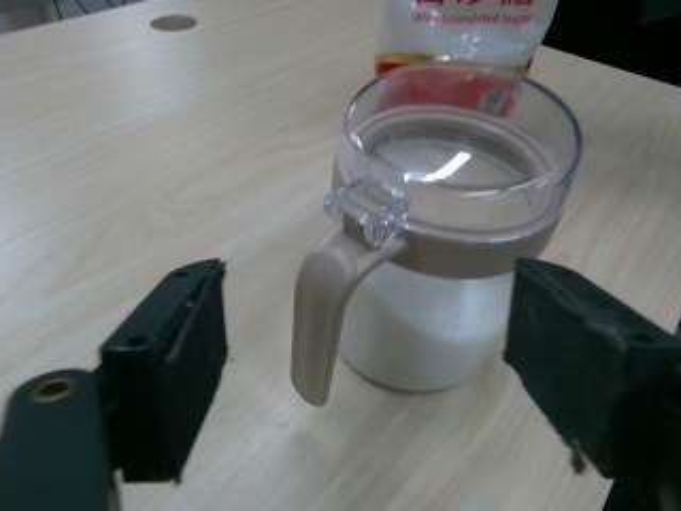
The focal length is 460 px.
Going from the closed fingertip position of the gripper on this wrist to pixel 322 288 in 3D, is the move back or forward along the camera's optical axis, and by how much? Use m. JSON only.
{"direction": "forward", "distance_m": 0.019}

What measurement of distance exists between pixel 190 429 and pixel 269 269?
0.173 m

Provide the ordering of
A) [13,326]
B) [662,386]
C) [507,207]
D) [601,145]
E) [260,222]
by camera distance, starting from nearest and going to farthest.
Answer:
[662,386]
[507,207]
[13,326]
[260,222]
[601,145]

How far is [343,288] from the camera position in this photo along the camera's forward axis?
13.1 centimetres

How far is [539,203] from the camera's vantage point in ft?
0.483

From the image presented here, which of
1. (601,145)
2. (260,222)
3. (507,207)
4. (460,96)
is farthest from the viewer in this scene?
(601,145)

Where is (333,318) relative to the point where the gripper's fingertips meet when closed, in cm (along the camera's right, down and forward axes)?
(-1.0, 1.1, 2.4)

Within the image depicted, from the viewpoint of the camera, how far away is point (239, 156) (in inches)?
12.74

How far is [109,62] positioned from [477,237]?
1.366ft

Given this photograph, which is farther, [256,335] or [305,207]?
[305,207]

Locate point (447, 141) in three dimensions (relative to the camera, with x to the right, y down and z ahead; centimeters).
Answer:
(4.2, -4.5, 18.1)

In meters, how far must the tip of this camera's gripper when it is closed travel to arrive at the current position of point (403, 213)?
0.031

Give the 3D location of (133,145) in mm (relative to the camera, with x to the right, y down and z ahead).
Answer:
(-148, -78, 325)

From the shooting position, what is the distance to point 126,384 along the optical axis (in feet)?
0.219

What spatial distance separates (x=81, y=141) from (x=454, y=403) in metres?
0.303

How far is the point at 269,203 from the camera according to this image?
0.290 m

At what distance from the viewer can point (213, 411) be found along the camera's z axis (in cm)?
19.2

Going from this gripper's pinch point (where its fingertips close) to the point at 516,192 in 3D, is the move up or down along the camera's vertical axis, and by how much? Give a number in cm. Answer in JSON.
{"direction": "up", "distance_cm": 2.7}

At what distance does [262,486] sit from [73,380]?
12.8cm

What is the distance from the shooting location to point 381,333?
180mm

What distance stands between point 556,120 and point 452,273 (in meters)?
0.080

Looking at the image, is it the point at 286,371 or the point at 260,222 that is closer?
the point at 286,371

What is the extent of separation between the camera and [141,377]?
6.7 centimetres

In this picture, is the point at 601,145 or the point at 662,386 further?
the point at 601,145

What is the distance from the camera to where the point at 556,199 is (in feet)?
0.494

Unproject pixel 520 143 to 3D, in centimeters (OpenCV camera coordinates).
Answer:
(6.8, -4.2, 17.6)

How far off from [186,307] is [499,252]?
0.311ft
